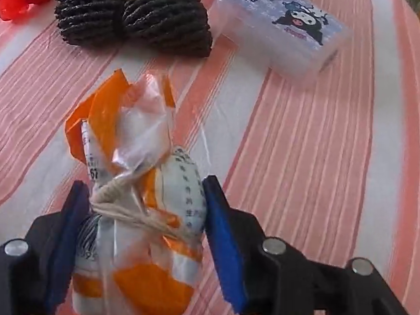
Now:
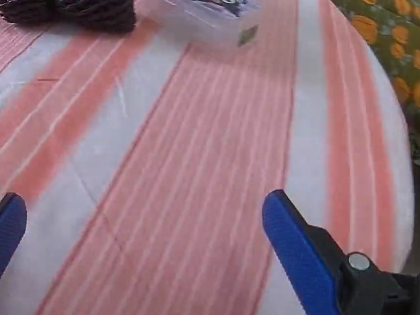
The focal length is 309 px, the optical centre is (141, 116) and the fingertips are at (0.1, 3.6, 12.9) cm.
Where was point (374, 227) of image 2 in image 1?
out of view
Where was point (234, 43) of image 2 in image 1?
[315, 72]
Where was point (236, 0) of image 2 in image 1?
[317, 19]
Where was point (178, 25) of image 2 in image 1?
[257, 47]
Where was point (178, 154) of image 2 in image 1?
[263, 205]
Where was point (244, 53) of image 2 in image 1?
[324, 79]
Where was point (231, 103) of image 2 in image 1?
[313, 143]
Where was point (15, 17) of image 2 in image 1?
[80, 40]
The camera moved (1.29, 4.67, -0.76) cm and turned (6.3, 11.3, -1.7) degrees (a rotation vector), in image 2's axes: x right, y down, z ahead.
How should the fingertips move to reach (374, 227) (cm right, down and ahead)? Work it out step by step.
In image 1: out of view, so can't triangulate
Depth ≈ 12.9 cm
Right of the camera ≈ 13.2 cm
Down from the camera ≈ 6.3 cm
From the fingertips = (right, down, depth) - fingertips = (13.2, 6.3, 12.9) - (0.1, 3.6, 12.9) = (13.1, 2.7, 0.0) cm
If I closed now, would that point be between the fingertips? no
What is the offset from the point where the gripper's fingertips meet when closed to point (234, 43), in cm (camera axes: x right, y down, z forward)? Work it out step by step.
In image 1: (315, 72)
Lens distortion: large, but it has little effect on this depth
With the camera's turn undone = (315, 72) rotated by (-6.3, -11.3, 1.7) degrees = (241, 112)
Disparity in y = 112 - 43 = 69 px
Pixels from centre = 112 - 116 = -4 px
Depth = (focal length · move down - pixels from centre · move ahead) / disparity = (309 · 4.67 - (-4) · (-0.76)) / 69 = (1443.03 - 3.04) / 69 = 1439.99 / 69 = 20.9 cm
Right of the camera ≈ 6.6 cm
Down from the camera ≈ -5.2 cm
From the fingertips = (right, down, depth) - fingertips = (6.6, -5.2, 20.9) - (0.1, 3.6, 12.9) = (6.5, -8.8, 8.0) cm
If I closed now, would that point be between the fingertips? no
